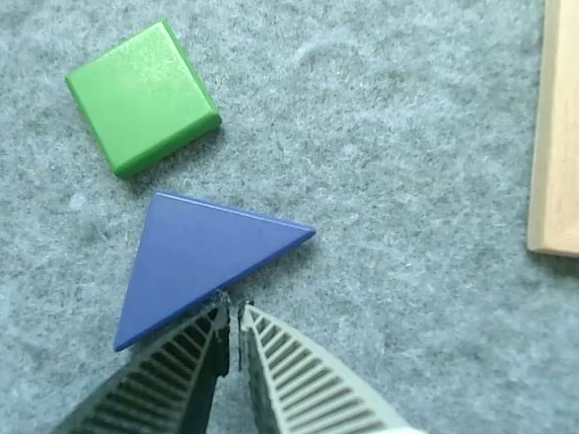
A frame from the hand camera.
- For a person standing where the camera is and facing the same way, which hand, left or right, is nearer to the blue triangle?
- Left
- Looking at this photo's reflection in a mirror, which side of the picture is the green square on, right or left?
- Right
